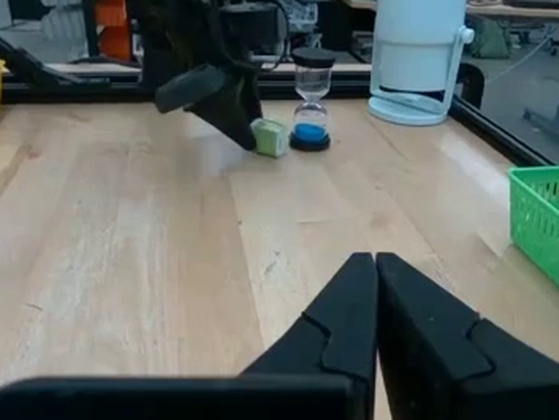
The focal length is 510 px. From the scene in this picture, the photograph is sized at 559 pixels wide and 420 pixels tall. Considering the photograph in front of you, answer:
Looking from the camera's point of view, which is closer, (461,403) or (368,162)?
(461,403)

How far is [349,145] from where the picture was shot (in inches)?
21.89

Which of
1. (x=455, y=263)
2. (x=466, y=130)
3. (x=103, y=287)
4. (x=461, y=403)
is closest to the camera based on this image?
(x=461, y=403)

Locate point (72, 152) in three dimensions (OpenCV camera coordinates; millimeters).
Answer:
(-202, -57, 520)

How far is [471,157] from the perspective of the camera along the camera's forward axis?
1.753ft

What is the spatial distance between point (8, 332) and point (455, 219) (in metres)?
0.330

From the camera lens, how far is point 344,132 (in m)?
0.589

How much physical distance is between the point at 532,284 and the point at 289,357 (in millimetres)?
338

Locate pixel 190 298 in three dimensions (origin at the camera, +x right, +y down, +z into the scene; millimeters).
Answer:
(-55, 56, 334)

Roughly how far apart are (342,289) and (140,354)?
236mm

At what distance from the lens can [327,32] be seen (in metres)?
2.211

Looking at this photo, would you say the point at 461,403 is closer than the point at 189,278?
Yes

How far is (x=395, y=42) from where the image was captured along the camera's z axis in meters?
0.586

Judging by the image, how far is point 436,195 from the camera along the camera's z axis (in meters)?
0.462

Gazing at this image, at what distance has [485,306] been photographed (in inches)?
12.99

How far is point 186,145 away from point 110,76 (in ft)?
0.663

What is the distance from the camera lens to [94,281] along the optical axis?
34.9 cm

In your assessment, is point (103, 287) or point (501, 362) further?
point (103, 287)

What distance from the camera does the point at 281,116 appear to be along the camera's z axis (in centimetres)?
62.6

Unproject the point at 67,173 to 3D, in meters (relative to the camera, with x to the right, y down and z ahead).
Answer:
(-0.191, -0.034, 0.482)

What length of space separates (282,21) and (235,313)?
11.11 inches

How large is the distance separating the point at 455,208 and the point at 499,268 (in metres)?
0.088

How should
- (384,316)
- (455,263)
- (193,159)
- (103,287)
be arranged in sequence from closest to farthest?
(384,316)
(103,287)
(455,263)
(193,159)
